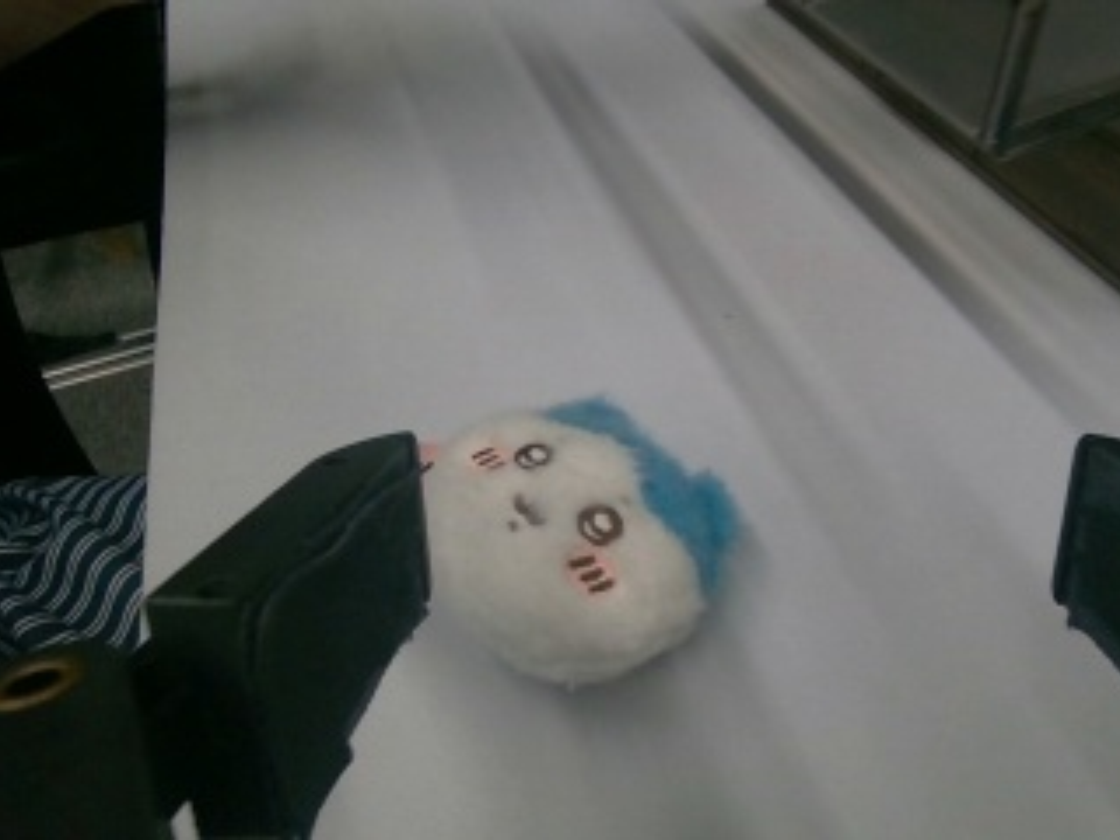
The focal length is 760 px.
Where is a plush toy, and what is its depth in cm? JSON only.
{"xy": [579, 533], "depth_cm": 14.0}
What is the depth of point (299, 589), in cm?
6.6
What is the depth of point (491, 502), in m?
0.14
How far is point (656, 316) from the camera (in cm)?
22.2
